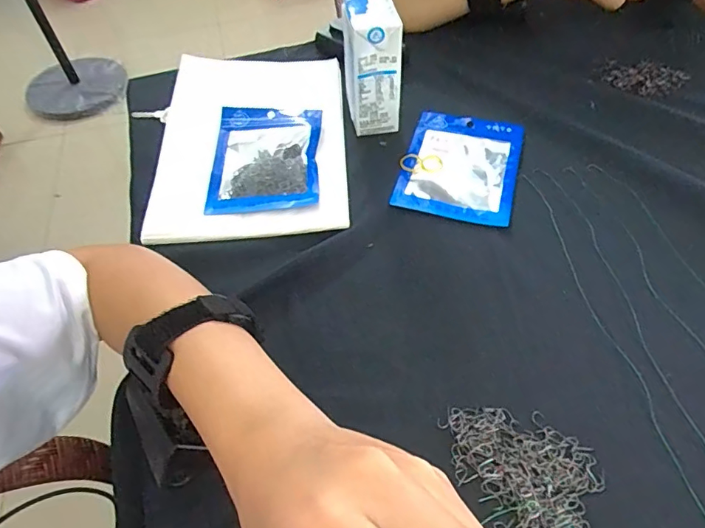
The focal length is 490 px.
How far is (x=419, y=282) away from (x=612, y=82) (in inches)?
12.62

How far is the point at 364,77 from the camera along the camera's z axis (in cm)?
42.5

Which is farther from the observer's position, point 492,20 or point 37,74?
point 37,74

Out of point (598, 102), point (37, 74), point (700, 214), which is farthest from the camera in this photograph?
point (37, 74)

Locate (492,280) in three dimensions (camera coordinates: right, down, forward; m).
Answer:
(0.104, 0.012, 0.365)

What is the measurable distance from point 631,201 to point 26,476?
0.563 metres

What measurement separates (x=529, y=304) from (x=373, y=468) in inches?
9.74

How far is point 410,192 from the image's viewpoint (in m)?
0.429

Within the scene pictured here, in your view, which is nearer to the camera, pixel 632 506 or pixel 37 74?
pixel 632 506

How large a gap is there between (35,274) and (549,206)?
36.7cm

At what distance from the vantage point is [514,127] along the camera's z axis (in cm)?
46.7

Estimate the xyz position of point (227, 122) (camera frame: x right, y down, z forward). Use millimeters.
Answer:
(-121, -137, 476)

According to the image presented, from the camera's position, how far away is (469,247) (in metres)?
0.388

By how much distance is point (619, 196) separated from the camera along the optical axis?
15.99 inches

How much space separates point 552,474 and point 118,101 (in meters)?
2.018

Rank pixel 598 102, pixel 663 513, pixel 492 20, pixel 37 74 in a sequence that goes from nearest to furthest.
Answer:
pixel 663 513 → pixel 598 102 → pixel 492 20 → pixel 37 74

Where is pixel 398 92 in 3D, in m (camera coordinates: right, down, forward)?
(0.041, -0.153, 0.439)

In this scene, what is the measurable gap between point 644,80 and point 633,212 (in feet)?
0.626

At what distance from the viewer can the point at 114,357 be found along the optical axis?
45.3cm

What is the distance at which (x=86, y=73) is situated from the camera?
201.3 cm

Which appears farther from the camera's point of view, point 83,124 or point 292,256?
point 83,124

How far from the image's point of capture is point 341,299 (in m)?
0.364

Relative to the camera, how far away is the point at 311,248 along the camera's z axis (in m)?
0.386
